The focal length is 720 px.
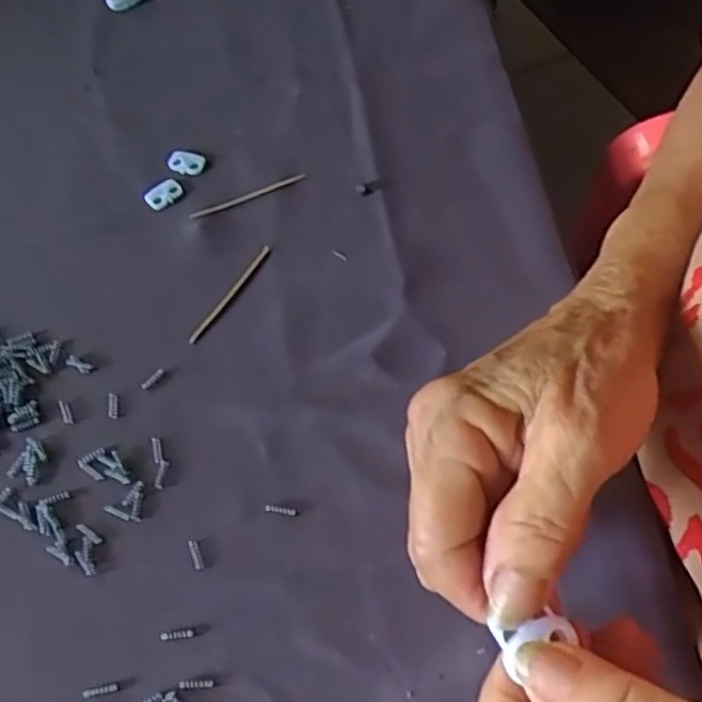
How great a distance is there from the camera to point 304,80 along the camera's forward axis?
395 millimetres

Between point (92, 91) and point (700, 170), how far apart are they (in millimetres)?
317

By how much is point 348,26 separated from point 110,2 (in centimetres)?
14.6

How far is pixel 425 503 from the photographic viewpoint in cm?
21.0

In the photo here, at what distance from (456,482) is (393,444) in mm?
90

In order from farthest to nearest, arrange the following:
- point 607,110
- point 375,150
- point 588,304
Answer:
point 607,110
point 375,150
point 588,304

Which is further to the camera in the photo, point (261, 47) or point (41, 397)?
point (261, 47)

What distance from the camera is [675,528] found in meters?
0.275

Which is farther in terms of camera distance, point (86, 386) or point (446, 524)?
point (86, 386)

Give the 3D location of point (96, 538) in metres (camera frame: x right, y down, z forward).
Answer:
(-0.101, 0.074, 0.285)

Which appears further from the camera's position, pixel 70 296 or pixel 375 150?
pixel 375 150

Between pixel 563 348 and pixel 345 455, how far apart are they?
112 millimetres

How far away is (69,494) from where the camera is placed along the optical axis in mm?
294

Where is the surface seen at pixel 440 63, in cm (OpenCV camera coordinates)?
(5.0, -16.1, 40.1)

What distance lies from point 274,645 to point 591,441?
0.143 meters

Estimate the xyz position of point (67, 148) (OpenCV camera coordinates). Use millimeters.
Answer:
(-151, -108, 384)

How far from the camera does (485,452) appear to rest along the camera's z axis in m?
0.210

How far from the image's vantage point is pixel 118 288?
0.340 metres

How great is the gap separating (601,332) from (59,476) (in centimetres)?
22.1

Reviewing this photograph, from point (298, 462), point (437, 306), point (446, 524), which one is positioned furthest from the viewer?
point (437, 306)

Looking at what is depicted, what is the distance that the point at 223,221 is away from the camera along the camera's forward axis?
35.9 cm

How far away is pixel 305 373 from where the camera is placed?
315 millimetres

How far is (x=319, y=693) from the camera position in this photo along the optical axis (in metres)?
0.256
